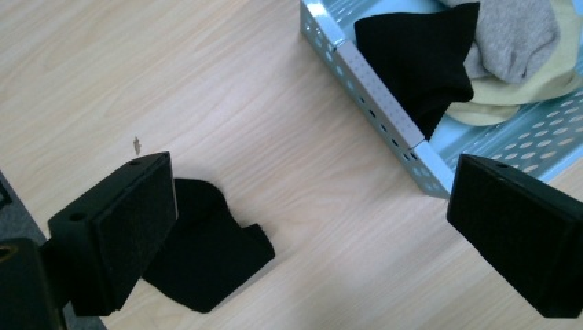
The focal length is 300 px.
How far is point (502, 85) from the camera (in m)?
0.249
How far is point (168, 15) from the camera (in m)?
0.270
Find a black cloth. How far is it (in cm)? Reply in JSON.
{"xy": [213, 253], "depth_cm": 24.7}
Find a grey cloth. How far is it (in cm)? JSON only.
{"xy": [517, 30], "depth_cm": 23.2}
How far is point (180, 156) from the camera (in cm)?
26.4
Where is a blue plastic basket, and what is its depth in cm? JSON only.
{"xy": [535, 142], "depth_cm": 22.2}
